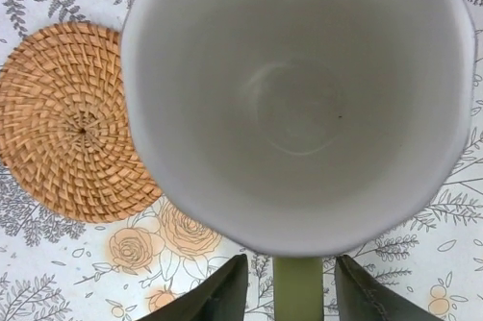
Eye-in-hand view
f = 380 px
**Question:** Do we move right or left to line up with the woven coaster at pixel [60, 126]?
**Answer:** left

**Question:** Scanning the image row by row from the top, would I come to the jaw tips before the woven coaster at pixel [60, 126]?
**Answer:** no

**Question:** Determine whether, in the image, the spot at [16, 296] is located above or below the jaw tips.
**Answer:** below

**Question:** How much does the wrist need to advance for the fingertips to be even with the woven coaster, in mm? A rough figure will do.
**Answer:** 87 millimeters

